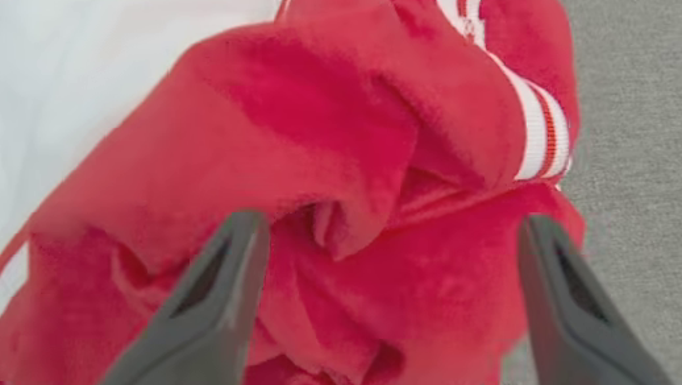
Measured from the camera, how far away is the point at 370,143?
128 mm

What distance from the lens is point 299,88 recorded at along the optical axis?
127 millimetres

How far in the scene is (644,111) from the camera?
0.274 metres

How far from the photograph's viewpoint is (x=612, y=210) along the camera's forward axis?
0.834 feet
